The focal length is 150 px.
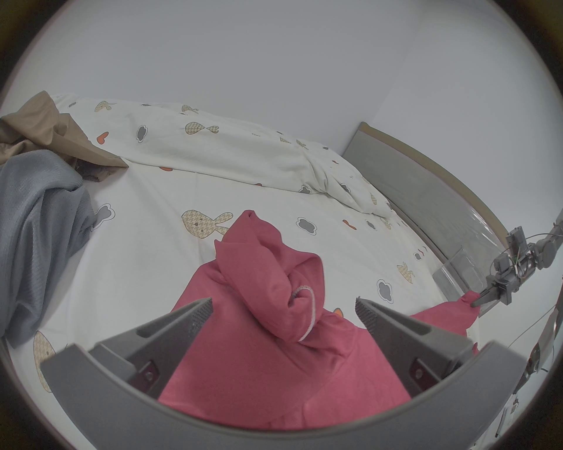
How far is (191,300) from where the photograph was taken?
0.114 m

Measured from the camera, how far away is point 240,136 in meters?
0.327

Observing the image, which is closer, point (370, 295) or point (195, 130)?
point (370, 295)

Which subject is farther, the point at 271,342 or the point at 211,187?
the point at 211,187

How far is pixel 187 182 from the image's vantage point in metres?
0.250

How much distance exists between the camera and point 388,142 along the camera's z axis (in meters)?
0.850

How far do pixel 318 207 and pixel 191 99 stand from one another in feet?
2.398

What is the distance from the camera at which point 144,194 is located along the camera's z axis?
0.593ft

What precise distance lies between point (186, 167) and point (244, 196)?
14.7 centimetres

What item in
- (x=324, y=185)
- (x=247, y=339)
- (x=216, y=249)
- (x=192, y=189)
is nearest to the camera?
(x=247, y=339)

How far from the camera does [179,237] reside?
0.161 m

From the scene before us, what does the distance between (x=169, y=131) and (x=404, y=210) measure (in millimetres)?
1162

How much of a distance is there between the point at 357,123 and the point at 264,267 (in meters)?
1.353

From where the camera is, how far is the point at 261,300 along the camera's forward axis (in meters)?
0.103

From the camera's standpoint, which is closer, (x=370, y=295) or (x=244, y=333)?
(x=244, y=333)

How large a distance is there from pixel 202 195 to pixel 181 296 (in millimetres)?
176

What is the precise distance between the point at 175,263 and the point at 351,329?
8.11 inches

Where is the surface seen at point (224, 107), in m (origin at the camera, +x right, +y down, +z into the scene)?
(-0.270, -0.563, 0.584)

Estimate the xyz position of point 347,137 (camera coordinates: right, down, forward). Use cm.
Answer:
(52.8, -70.4, 105.8)

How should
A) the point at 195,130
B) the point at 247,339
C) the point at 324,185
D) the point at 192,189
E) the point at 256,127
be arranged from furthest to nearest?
1. the point at 256,127
2. the point at 324,185
3. the point at 195,130
4. the point at 192,189
5. the point at 247,339

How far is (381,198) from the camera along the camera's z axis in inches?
21.73

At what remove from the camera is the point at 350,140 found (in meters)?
1.086

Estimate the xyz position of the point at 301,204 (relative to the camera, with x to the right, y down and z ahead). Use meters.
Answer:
(0.048, -0.049, 0.351)
